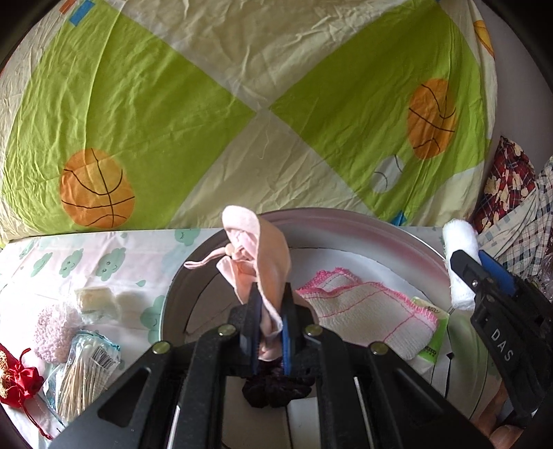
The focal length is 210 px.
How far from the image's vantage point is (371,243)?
251 mm

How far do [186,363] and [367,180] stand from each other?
0.333m

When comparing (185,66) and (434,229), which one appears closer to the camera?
(185,66)

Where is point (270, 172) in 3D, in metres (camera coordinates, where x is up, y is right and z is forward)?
(0.089, 0.001, 0.286)

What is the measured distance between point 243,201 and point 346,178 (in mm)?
163

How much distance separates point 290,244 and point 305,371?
0.204m

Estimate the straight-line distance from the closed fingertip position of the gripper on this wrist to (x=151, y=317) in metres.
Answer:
0.139

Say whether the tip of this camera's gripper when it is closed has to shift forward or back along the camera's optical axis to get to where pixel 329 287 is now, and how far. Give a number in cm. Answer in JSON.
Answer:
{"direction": "forward", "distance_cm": 7.5}

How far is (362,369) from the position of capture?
0.210 feet

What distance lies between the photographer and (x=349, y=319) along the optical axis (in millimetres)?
154

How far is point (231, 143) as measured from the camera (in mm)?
243

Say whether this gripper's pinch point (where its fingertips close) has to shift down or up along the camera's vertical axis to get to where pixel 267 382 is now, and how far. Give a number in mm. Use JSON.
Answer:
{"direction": "down", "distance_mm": 62}

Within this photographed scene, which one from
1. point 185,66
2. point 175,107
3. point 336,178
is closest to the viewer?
point 185,66

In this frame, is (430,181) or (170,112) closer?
(170,112)

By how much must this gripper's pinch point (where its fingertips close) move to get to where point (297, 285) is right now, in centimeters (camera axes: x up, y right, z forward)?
(-1.8, 2.9, 9.3)

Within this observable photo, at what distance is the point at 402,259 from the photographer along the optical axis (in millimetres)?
229

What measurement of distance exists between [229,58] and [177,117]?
0.296 ft

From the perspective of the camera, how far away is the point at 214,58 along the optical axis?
16.2 centimetres

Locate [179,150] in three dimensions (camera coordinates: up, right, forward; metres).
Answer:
(0.106, -0.112, 0.228)

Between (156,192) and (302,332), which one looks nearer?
(302,332)

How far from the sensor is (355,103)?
23.6 centimetres

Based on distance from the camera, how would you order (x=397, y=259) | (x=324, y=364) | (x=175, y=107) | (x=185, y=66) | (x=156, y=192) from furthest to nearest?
(x=156, y=192) → (x=397, y=259) → (x=175, y=107) → (x=185, y=66) → (x=324, y=364)

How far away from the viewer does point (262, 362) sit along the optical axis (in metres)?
0.127

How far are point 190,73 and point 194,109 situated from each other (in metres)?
0.046

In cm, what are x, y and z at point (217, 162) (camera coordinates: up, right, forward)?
(9.6, -6.9, 25.8)

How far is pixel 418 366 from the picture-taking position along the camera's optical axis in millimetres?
118

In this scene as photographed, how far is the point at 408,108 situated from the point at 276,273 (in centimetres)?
33.4
